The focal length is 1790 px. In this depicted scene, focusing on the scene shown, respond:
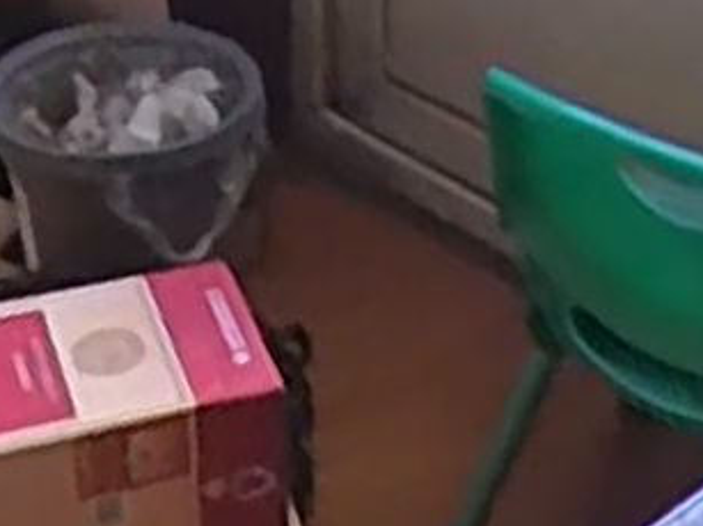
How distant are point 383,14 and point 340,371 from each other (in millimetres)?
384

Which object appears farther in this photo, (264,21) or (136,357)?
(264,21)

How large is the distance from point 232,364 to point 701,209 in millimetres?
300

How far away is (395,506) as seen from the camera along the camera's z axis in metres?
1.72

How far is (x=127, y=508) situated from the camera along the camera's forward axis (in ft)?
3.53

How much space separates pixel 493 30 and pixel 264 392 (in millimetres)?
865

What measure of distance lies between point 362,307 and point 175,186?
0.42 metres

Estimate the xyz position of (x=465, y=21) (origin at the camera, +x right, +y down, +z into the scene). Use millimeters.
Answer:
(120, -253, 1864)

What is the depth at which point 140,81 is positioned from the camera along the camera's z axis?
61.99 inches

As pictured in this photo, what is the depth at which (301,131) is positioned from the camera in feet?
6.47

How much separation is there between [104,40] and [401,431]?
0.47 m

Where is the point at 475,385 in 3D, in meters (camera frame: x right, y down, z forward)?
(0.121, 0.120, 1.765)

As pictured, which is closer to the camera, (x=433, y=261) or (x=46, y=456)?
(x=46, y=456)

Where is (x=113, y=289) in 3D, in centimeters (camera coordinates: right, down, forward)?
(-15.0, 1.6, 114.4)

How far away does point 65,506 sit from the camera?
1059 millimetres

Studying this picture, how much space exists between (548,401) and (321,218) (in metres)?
0.65

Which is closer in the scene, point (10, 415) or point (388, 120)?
point (10, 415)

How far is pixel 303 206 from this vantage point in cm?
195.9

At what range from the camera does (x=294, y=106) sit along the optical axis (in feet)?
6.49

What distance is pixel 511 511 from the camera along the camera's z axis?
53.55 inches

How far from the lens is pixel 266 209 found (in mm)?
1962
